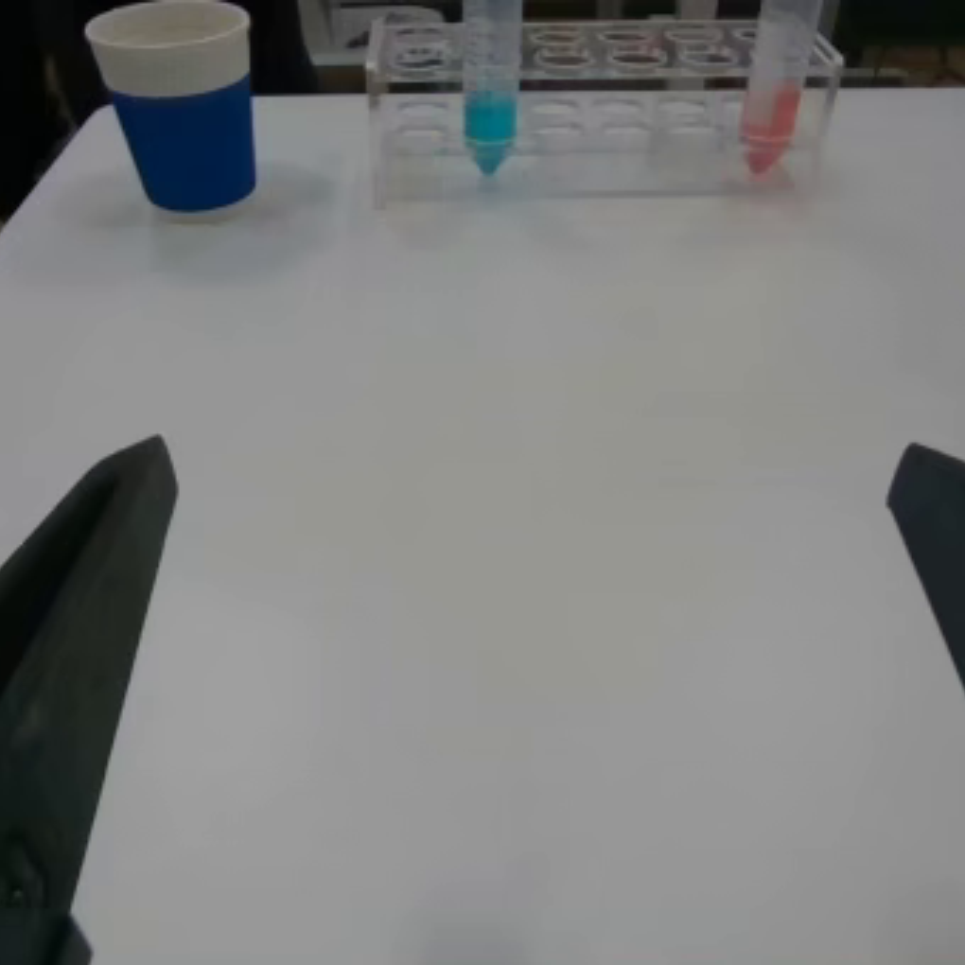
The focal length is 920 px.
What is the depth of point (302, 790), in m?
0.248
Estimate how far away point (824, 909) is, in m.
0.223
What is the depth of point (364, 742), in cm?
25.8
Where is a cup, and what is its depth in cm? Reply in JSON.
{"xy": [180, 97], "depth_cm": 42.8}
